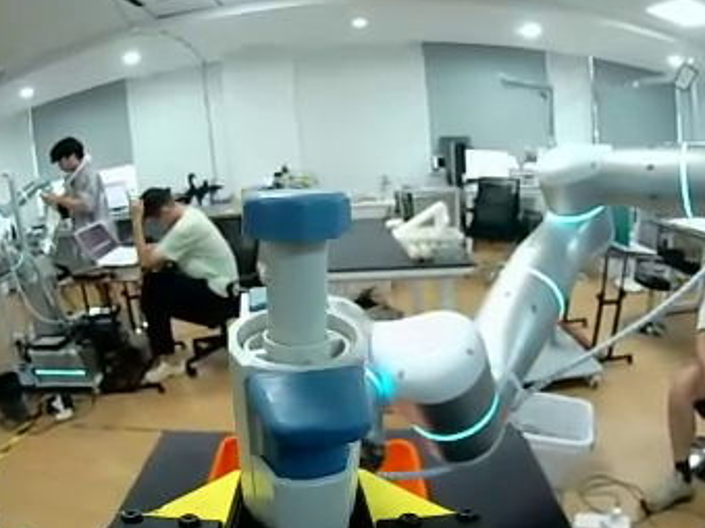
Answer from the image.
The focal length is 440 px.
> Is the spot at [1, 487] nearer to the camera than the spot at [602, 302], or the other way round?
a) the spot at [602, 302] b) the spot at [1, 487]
b)
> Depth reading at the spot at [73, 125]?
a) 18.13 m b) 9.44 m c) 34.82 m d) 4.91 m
d)
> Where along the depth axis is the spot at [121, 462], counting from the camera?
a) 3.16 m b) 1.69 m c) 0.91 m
b)
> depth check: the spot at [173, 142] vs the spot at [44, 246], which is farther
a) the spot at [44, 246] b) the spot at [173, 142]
b)
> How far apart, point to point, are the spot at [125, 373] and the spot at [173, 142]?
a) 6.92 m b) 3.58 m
b)
